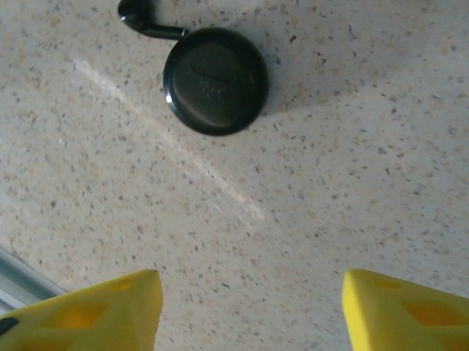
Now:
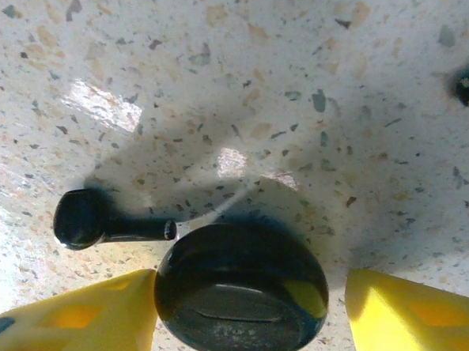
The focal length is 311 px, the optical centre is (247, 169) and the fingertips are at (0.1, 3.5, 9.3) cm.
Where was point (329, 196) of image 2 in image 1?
[281, 32]
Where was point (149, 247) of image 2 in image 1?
[164, 53]
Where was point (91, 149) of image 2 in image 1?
out of view
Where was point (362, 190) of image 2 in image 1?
[300, 31]
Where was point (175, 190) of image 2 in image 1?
[196, 9]
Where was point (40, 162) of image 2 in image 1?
out of view
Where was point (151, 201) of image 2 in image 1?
[178, 14]
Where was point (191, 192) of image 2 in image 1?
[204, 12]
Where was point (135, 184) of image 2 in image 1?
out of view
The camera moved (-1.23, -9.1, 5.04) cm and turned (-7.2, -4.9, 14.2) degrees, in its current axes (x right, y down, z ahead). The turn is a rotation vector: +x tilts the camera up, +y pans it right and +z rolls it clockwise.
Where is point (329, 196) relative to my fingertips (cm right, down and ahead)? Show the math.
In image 1: (281, 32)
Lens distortion: small
With the camera's turn undone = (281, 32) rotated by (7.2, 4.9, -14.2) degrees = (269, -27)
Shift in y = -27 - 196 = -223 px
Pixels from centre = -27 - 169 = -196 px
Depth = (focal length × move down - pixels from centre × move ahead) / shift = (311 × (-9.1) - (-196) × 5.04) / (-223) = (-2830.1 - (-987.84)) / (-223) = -1842.26 / (-223) = 8.3 cm
Right of the camera = (x - centre x) × depth / focal length = (329 - 247) × 8.3 / 311 = 2.2 cm
Down from the camera = (y - centre y) × depth / focal length = (196 - 169) × 8.3 / 311 = 0.7 cm
From the fingertips = (right, down, depth) - fingertips = (2.2, 0.7, 8.3) - (0.1, 3.5, 9.3) = (2.1, -2.8, -1.0) cm
Between the fingers? no
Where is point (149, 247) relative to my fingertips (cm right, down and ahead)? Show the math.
In image 1: (164, 53)
Lens distortion: small
With the camera's turn undone = (164, 53) rotated by (7.2, 4.9, -14.2) degrees = (157, 32)
Shift in y = 32 - 247 = -215 px
Pixels from centre = 32 - 169 = -137 px
Depth = (focal length × move down - pixels from centre × move ahead) / shift = (311 × (-9.1) - (-137) × 5.04) / (-215) = (-2830.1 - (-690.48)) / (-215) = -2139.62 / (-215) = 10.0 cm
Right of the camera = (x - centre x) × depth / focal length = (149 - 247) × 10.0 / 311 = -3.2 cm
Down from the camera = (y - centre y) × depth / focal length = (247 - 169) × 10.0 / 311 = 2.5 cm
From the fingertips = (right, down, depth) - fingertips = (-3.2, 2.5, 10.0) - (0.1, 3.5, 9.3) = (-3.3, -1.0, 0.7) cm
Between the fingers? maybe
